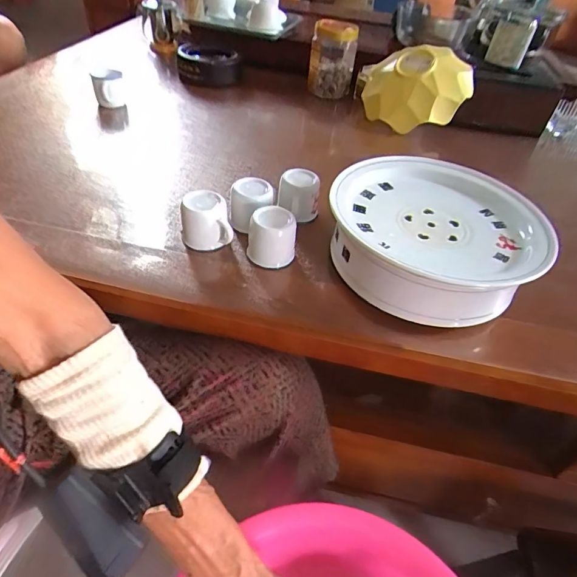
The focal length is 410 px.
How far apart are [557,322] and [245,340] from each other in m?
0.339

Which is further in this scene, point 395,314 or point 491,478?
point 491,478

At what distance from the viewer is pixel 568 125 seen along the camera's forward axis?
0.821 meters

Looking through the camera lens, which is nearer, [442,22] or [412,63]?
[412,63]

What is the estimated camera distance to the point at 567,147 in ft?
2.749

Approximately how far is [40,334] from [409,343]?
31.2 cm

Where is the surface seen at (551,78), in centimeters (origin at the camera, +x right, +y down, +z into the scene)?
(57.7, -46.0, 88.8)

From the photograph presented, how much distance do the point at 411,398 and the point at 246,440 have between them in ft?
0.916

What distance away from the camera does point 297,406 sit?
424mm

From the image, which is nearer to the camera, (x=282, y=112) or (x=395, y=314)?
(x=395, y=314)

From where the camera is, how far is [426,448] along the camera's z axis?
53.2 centimetres

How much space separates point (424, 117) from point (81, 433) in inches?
28.54

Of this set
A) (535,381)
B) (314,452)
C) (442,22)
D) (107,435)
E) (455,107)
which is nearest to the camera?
(107,435)

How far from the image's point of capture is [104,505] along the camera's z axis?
256 millimetres

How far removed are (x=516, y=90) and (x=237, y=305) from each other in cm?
71.4

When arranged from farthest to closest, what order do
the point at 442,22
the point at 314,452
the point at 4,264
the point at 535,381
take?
1. the point at 442,22
2. the point at 314,452
3. the point at 535,381
4. the point at 4,264

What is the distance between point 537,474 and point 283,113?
85.5 cm

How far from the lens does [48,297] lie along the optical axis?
0.801 ft

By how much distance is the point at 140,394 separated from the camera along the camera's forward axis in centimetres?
27.7

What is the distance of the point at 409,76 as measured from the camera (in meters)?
0.749

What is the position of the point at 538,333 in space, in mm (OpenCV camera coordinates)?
(267, 48, 433)

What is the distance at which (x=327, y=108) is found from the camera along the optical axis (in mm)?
896

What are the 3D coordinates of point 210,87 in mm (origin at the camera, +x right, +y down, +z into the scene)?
(-168, -434, 874)
